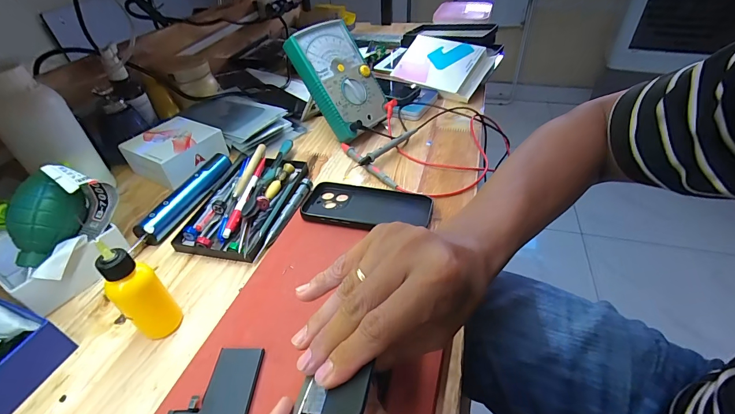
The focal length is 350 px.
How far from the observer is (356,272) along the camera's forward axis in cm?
22.3

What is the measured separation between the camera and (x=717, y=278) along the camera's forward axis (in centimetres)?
124.8

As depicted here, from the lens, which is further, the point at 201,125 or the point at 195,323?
the point at 201,125

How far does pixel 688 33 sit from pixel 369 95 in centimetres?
148.4

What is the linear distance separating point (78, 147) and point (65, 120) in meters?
0.033

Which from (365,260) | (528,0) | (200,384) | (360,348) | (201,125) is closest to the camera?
(360,348)

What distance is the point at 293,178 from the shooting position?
484 millimetres

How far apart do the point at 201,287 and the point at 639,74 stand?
1.794 metres

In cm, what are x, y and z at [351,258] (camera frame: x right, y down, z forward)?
(-1.1, 3.5, 23.5)

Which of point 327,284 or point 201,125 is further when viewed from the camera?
point 201,125

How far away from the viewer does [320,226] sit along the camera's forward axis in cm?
40.2

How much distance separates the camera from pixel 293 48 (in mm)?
497

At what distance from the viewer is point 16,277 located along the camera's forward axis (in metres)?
0.377

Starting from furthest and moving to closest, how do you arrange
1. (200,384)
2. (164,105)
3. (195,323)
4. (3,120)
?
(164,105), (3,120), (195,323), (200,384)

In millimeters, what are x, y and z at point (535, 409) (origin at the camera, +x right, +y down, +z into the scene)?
(196, 236, 406)

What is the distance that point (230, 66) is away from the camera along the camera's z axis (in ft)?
2.610

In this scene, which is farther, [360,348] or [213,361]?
[213,361]

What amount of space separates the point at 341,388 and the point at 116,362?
0.230 metres

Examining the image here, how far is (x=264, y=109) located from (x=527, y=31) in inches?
78.93

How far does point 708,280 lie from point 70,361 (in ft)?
5.819

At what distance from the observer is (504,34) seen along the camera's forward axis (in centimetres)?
197.7

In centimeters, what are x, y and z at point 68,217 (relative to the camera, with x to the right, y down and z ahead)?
(-30.7, 1.1, 35.8)

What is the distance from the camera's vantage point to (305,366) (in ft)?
0.667
